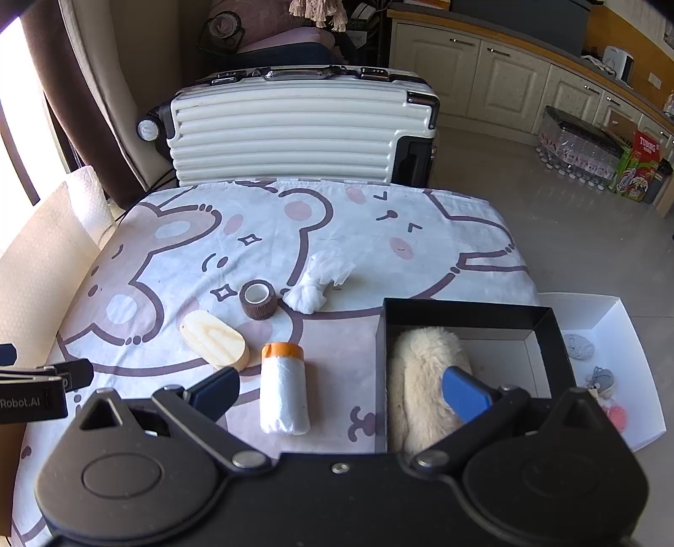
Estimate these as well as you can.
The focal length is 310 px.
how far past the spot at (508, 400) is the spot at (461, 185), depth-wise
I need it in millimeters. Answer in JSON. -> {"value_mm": 834}
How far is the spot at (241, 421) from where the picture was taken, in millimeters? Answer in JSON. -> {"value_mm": 287}
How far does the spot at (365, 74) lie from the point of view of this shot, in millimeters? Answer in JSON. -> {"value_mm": 463}
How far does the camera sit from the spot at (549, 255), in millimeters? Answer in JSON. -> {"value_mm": 727}
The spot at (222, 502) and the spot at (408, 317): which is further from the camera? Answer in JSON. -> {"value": "spot at (408, 317)"}
